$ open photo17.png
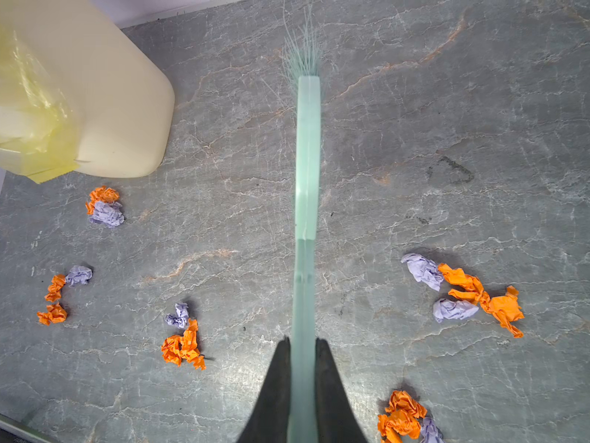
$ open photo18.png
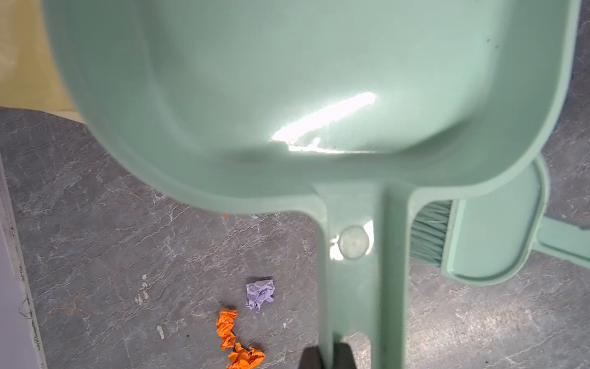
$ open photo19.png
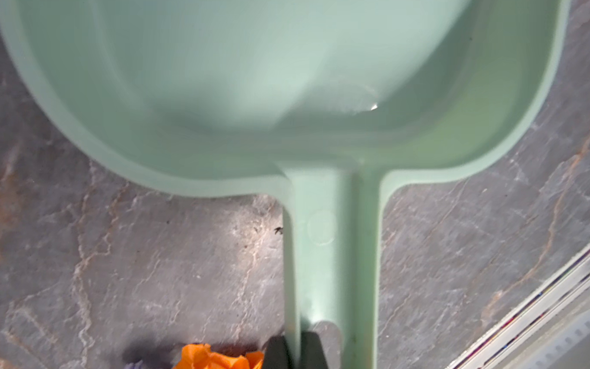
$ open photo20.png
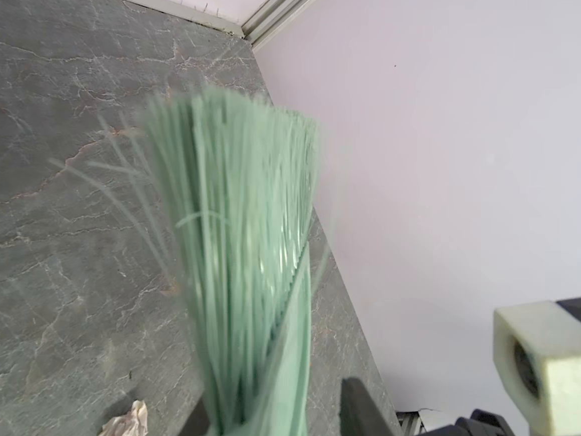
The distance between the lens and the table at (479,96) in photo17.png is 11.5 inches.
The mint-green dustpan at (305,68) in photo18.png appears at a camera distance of 3.7 inches.
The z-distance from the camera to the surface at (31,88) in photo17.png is 9.7 inches.
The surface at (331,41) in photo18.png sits 3.7 inches from the camera.
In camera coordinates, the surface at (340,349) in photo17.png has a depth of 11.8 inches.
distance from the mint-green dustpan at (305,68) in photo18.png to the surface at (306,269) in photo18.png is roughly 10.9 inches
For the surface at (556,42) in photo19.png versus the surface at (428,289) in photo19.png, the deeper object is the surface at (428,289) in photo19.png.
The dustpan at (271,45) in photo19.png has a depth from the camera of 3.8 inches.
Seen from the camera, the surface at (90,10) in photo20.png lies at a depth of 13.2 inches.
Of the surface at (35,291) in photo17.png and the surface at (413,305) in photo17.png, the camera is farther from the surface at (35,291) in photo17.png.
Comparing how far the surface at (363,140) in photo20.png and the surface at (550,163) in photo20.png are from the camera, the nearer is the surface at (550,163) in photo20.png.
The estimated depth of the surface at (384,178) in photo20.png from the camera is 22.6 inches.
